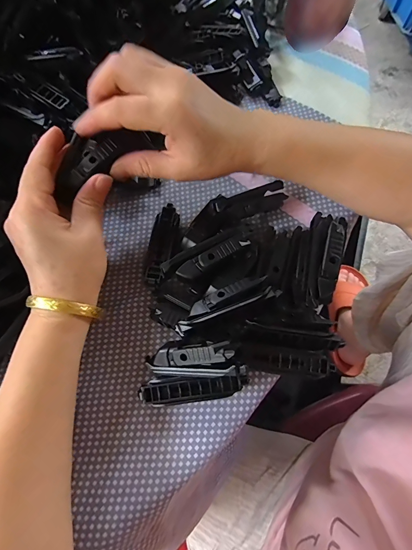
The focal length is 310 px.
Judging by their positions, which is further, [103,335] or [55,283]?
[103,335]

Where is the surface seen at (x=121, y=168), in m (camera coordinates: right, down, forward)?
(-0.064, -0.080, 0.235)

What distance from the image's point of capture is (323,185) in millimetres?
269

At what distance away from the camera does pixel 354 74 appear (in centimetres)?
35.2

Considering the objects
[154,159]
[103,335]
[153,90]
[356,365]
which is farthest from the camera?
[356,365]

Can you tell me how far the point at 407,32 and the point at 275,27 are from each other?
1.411m

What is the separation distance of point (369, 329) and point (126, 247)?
0.474 m

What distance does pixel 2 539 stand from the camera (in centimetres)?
17.0

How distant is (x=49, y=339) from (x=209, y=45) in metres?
0.340

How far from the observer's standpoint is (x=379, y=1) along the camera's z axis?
1.479m

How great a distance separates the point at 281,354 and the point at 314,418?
0.398 metres

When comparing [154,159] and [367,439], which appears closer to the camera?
[154,159]

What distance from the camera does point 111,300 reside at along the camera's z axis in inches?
10.79

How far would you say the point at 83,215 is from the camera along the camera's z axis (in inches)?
8.81

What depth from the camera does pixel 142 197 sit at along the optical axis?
0.308m

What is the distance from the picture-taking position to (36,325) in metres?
0.211

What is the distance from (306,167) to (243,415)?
206mm

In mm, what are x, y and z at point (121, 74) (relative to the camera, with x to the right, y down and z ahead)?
(-56, -132, 205)

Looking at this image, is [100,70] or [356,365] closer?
[100,70]

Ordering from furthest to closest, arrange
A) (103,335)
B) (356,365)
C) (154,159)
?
1. (356,365)
2. (103,335)
3. (154,159)

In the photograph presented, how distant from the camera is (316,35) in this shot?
36.3cm

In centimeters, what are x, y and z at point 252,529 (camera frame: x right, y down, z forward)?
(5.9, 32.7, 40.8)

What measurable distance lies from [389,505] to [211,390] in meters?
0.149
